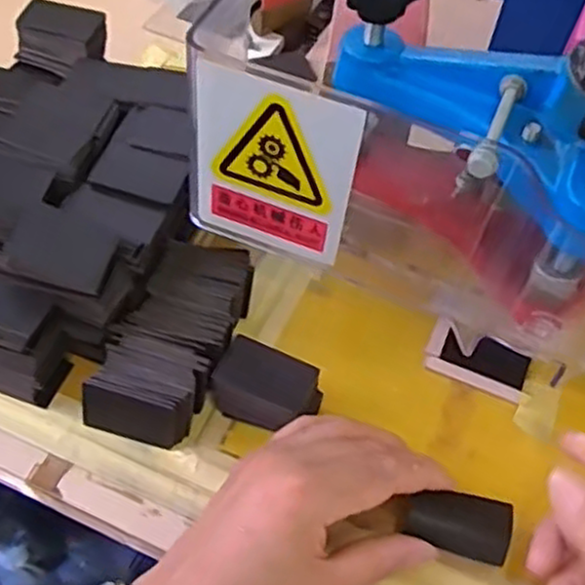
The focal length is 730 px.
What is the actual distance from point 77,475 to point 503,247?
264 millimetres

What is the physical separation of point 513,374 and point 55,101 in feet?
1.152

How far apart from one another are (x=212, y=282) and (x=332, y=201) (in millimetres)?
125

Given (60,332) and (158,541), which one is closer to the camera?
(158,541)

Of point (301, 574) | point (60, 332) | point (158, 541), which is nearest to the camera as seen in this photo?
point (301, 574)

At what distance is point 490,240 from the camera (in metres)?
0.332

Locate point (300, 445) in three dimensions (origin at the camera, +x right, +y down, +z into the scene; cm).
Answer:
(0.4, 8.0, 37.2)

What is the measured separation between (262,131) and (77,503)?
23.1 cm

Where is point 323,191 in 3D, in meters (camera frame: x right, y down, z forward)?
(0.014, -0.047, 0.359)

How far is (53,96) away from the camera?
0.497m

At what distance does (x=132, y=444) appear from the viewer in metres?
0.420

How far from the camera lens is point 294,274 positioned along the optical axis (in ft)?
1.652

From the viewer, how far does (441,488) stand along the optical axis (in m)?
0.378

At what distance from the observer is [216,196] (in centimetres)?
39.1

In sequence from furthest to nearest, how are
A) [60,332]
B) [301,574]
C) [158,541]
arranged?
[60,332] → [158,541] → [301,574]

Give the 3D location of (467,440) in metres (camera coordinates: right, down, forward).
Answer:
(0.105, 0.090, 0.435)

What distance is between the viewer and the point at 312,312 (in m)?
0.486

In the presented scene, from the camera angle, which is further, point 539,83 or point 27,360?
point 27,360

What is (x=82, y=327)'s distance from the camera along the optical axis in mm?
453

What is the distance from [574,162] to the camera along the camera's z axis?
323 millimetres

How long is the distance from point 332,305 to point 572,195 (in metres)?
0.202

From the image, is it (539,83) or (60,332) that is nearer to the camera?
(539,83)

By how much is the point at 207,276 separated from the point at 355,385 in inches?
4.54
